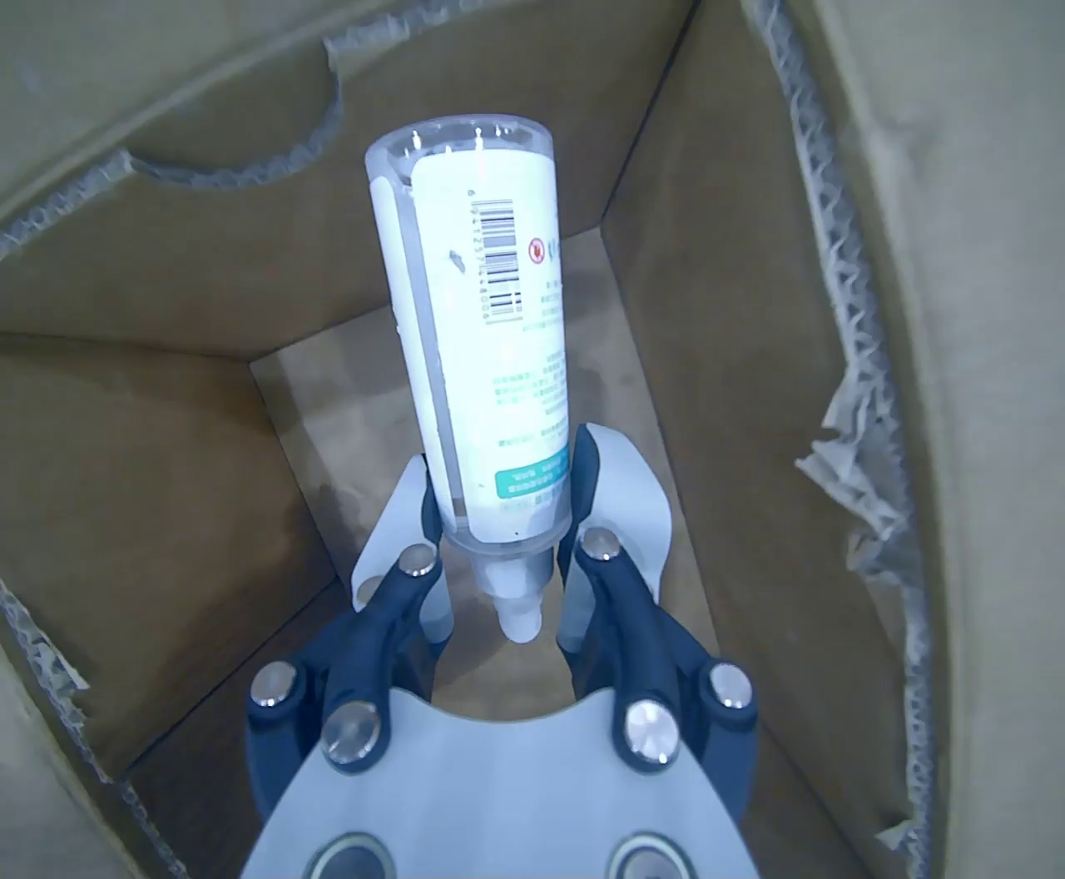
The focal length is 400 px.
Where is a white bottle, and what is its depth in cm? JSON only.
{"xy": [463, 191], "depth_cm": 7.5}
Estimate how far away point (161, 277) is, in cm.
11.9
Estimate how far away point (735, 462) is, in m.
0.14
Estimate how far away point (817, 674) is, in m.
0.13
